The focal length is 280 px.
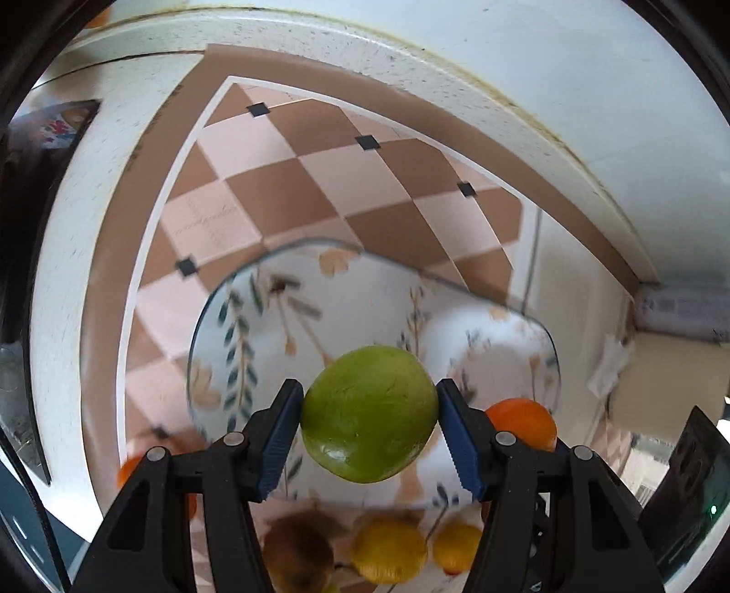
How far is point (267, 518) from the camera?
166mm

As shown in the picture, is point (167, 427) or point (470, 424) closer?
point (470, 424)

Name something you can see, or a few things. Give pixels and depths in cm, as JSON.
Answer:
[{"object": "green fruit", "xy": [367, 414], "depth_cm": 9.4}, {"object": "checkered counter", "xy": [320, 183], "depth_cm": 16.4}, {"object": "floral plate", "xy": [254, 328], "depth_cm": 14.9}]

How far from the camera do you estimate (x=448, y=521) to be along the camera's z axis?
0.211 meters

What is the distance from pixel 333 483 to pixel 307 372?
79 millimetres

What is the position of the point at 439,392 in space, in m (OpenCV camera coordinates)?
(0.030, 0.034, 0.111)

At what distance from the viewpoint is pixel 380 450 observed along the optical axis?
93 millimetres

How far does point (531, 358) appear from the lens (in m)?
0.198

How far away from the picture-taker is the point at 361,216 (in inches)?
6.78

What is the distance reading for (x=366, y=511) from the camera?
0.187 metres

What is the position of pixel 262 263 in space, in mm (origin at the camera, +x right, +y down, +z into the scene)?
(-53, -23, 133)

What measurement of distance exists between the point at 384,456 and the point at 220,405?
0.333ft

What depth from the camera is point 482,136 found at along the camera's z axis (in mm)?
190

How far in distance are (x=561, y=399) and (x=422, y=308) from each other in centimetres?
21.2

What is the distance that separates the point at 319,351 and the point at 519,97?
236 mm

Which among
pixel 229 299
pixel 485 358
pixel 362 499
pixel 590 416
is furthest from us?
pixel 590 416

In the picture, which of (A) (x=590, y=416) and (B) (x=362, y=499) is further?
(A) (x=590, y=416)

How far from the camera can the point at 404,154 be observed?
0.581 ft
